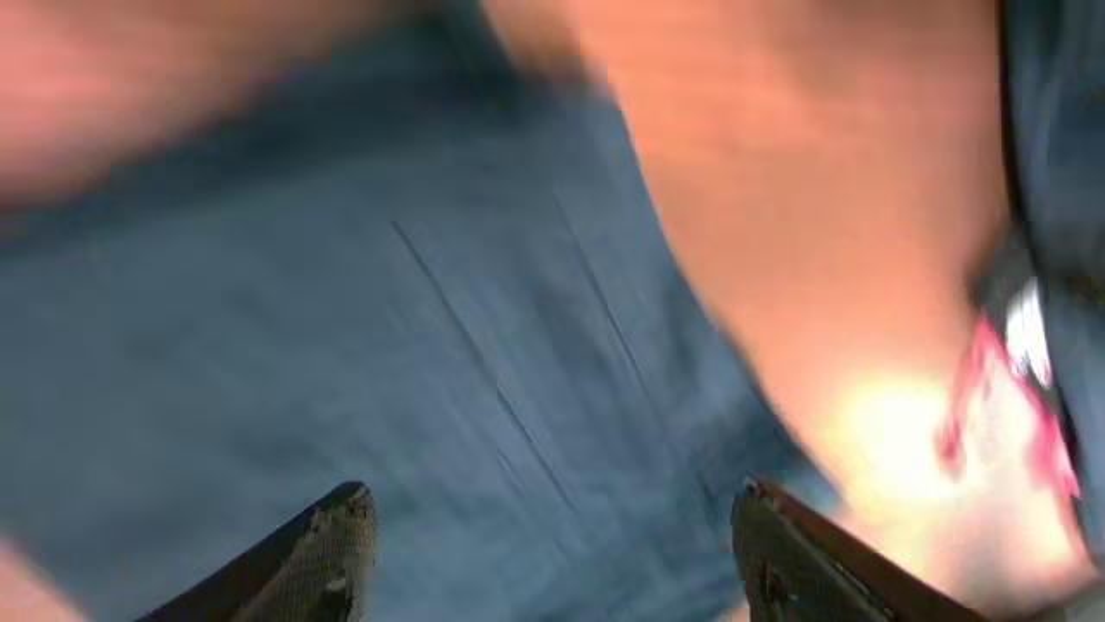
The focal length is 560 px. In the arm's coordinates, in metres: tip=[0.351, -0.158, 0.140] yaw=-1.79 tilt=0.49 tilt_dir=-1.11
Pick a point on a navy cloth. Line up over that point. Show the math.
Navy cloth: pixel (346, 329)
Spot straight below the gripper: (415, 339)
Error right in the image ≈ -0.027 m
Error up in the image ≈ 0.006 m
Image right, in the arm's axes = (cos(yaw), sin(yaw)) = (cos(-1.79), sin(-1.79)) = (-0.217, -0.976)
Image up, in the arm's axes = (-sin(yaw), cos(yaw)) = (0.976, -0.217)
Move = error right × image right + error up × image up = -0.027 × (-0.217, -0.976) + 0.006 × (0.976, -0.217) = (0.012, 0.025) m
Goal = tip + move = (0.351, -0.158) + (0.012, 0.025) = (0.363, -0.133) m
Distance to move = √(0.012² + 0.025²) = 0.028 m
Lined up before the move (within 0.02 m)? 0.028 ≥ 0.02, so no
